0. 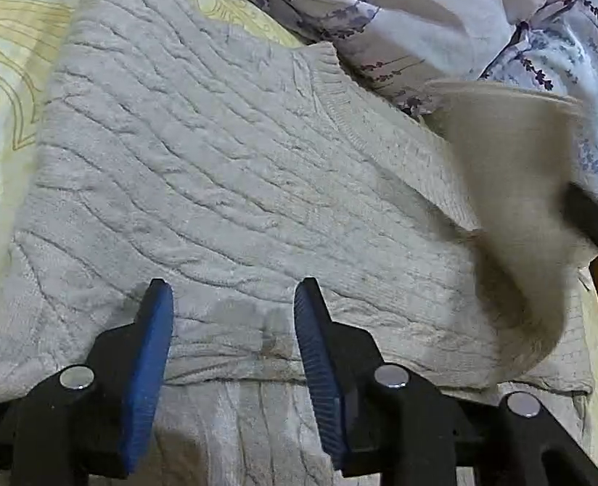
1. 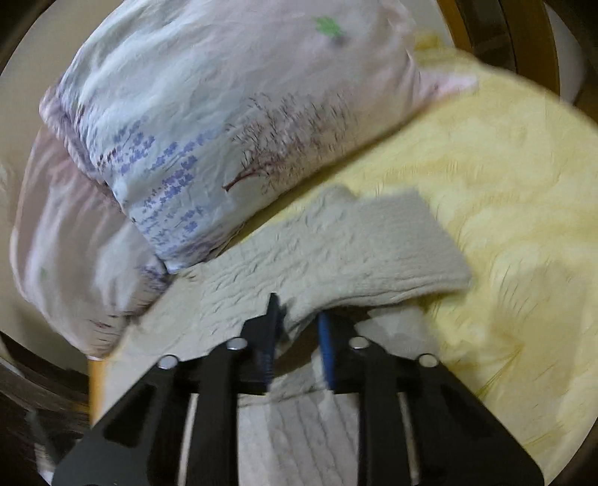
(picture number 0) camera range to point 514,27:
312 mm.
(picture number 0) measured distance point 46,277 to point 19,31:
104 mm.
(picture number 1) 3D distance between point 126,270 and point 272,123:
276 mm.
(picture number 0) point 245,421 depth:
123 mm.
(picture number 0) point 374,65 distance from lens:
277 mm.
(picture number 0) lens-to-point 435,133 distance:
339 mm.
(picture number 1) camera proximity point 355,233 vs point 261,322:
Point 261,322.
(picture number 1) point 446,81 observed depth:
194 mm.
